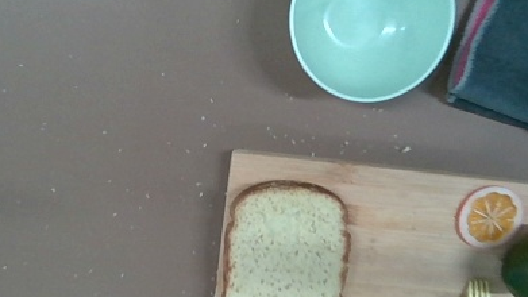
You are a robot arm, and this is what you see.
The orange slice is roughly 5.9 cm across.
